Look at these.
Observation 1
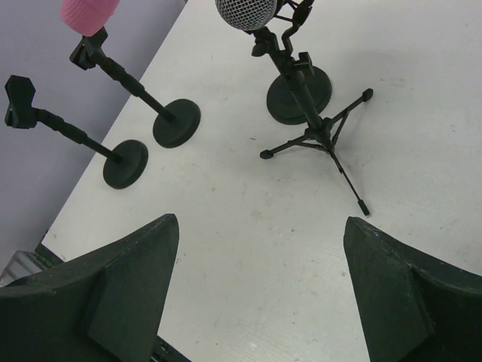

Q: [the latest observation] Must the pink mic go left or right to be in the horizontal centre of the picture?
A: Right.
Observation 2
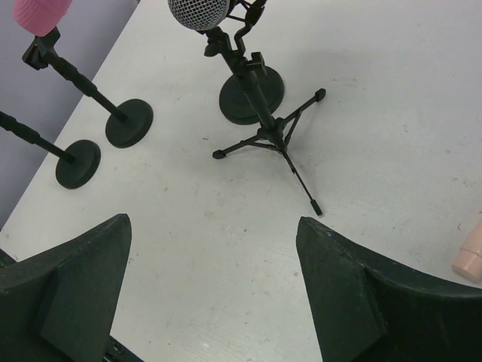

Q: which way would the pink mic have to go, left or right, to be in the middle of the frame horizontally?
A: Right.
